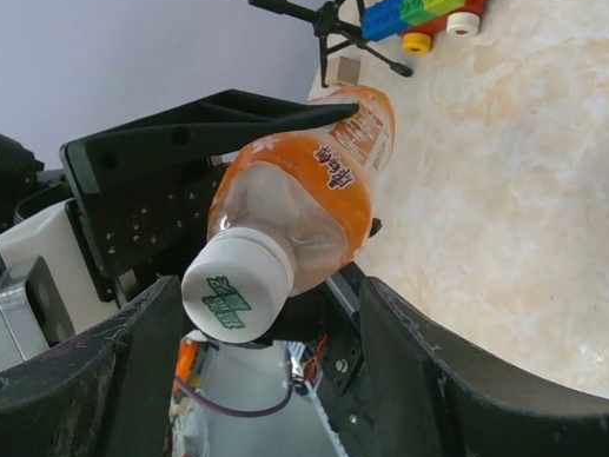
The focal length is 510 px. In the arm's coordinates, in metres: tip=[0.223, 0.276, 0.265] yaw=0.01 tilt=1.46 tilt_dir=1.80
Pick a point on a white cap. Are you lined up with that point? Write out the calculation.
White cap: at (242, 273)
Where the gripper would land if lowered straight down: (271, 282)
Error right in the image ≈ 0.004 m
Error up in the image ≈ -0.001 m
Image right, in the arm's axes = (cos(yaw), sin(yaw)) = (cos(0.01), sin(0.01)) = (1.000, 0.010)
Image up, in the arm's axes = (-sin(yaw), cos(yaw)) = (-0.010, 1.000)
Move = error right × image right + error up × image up = 0.004 × (1.000, 0.010) + (-0.001) × (-0.010, 1.000) = (0.004, -0.001) m
Goal = tip + move = (0.223, 0.276) + (0.004, -0.001) = (0.227, 0.275) m
Distance to move = √(0.004² + (-0.001)²) = 0.004 m
Lined up (within 0.02 m)? 0.004 < 0.02, so yes
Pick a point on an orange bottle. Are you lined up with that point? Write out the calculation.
Orange bottle: at (290, 214)
Where the gripper would land if lowered straight down: (271, 282)
Error right in the image ≈ -0.009 m (measured parallel to the ground, though from here the point appears right of the landing spot)
Error up in the image ≈ 0.028 m
Image right, in the arm's axes = (cos(yaw), sin(yaw)) = (cos(0.01), sin(0.01)) = (1.000, 0.010)
Image up, in the arm's axes = (-sin(yaw), cos(yaw)) = (-0.010, 1.000)
Move = error right × image right + error up × image up = -0.009 × (1.000, 0.010) + 0.028 × (-0.010, 1.000) = (-0.009, 0.028) m
Goal = tip + move = (0.223, 0.276) + (-0.009, 0.028) = (0.214, 0.304) m
Distance to move = √((-0.009)² + 0.028²) = 0.029 m
Lined up (within 0.02 m)? 0.029 ≥ 0.02, so no
